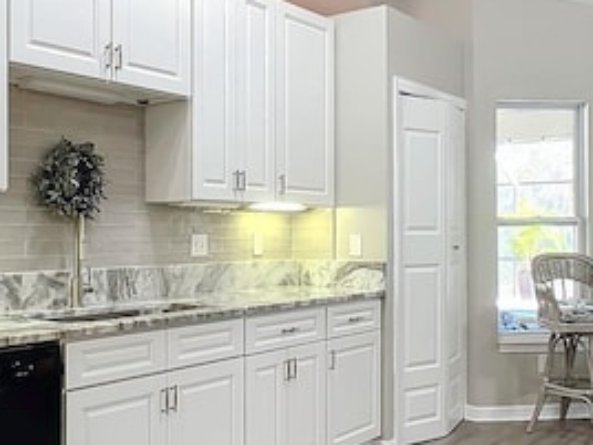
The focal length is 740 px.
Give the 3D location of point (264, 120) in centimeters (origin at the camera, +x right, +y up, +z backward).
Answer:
(-16, 51, -373)

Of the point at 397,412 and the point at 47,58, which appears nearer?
the point at 47,58

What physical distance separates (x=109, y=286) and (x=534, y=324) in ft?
9.69

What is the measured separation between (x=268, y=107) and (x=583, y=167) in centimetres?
248

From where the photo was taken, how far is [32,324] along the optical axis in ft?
8.40

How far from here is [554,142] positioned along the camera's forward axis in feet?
16.8

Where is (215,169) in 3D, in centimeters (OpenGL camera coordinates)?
(-38, 25, -347)

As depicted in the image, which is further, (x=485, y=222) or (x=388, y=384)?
(x=485, y=222)

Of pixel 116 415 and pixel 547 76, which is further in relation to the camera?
pixel 547 76

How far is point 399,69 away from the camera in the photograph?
4196 mm

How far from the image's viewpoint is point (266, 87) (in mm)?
3737

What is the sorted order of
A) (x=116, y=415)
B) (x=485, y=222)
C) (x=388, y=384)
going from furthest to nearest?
(x=485, y=222)
(x=388, y=384)
(x=116, y=415)

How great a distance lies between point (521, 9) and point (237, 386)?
326 centimetres

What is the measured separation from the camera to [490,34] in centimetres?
488

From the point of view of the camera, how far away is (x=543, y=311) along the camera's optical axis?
14.7 feet

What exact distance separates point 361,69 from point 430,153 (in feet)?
2.25

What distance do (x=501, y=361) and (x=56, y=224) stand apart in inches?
121

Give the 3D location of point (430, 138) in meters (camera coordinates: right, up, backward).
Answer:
(0.80, 0.50, -4.44)

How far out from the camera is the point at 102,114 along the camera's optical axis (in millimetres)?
3365

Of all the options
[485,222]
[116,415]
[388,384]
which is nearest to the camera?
[116,415]

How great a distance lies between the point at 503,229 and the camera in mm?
5001

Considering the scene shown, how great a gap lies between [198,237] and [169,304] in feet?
1.55

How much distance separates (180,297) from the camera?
3696mm
